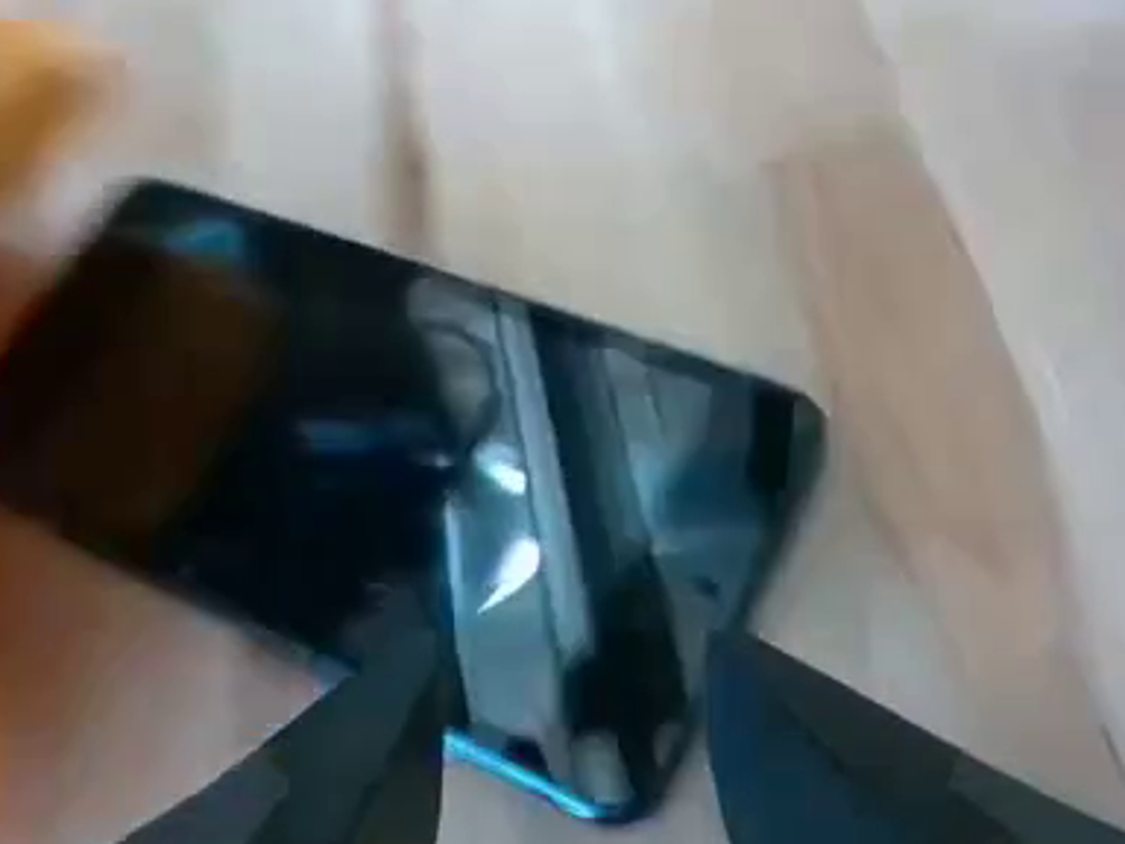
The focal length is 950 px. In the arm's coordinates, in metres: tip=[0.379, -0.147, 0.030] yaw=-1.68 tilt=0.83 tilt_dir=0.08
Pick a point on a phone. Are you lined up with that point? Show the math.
Phone: pixel (323, 432)
Going straight down, the gripper lands at: (599, 739)
Offset right in the picture ≈ -0.045 m
Offset up in the picture ≈ 0.055 m
Picture right, in the arm's axes = (cos(yaw), sin(yaw)) = (cos(-1.68), sin(-1.68)) = (-0.109, -0.994)
Picture up, in the arm's axes = (-sin(yaw), cos(yaw)) = (0.994, -0.109)
Move = offset right × picture right + offset up × picture up = -0.045 × (-0.109, -0.994) + 0.055 × (0.994, -0.109) = (0.060, 0.039) m
Target = tip + move = (0.379, -0.147) + (0.060, 0.039) = (0.439, -0.108) m
Length of the move = √(0.060² + 0.039²) = 0.072 m
Lined up (within 0.02 m)? 0.072 ≥ 0.02, so no
